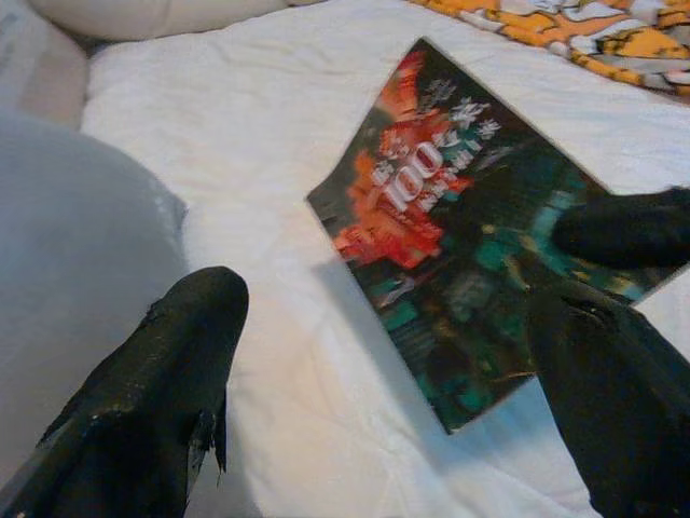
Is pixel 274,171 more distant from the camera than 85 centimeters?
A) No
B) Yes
A
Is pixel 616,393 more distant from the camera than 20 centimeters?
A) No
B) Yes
A
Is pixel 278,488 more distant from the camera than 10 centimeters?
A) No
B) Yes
B
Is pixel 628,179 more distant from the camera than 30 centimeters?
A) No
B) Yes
B
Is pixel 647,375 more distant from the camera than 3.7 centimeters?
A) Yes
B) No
A
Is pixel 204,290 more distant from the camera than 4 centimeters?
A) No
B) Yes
B
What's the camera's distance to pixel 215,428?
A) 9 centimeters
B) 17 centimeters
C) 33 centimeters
A
